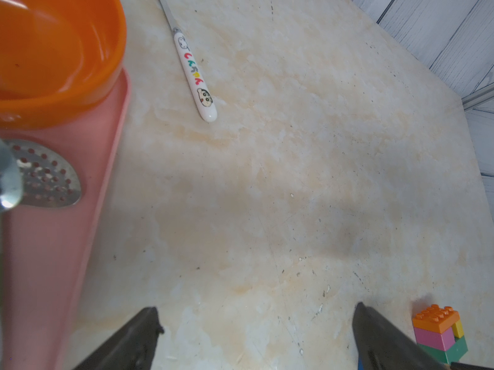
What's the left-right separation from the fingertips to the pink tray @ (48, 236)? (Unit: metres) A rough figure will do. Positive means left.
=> 0.12
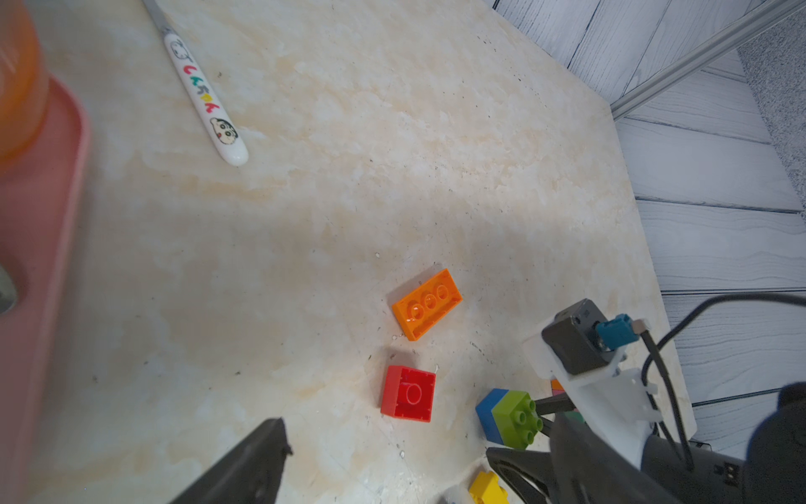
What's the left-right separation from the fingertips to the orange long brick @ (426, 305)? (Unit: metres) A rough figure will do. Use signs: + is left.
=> -0.01
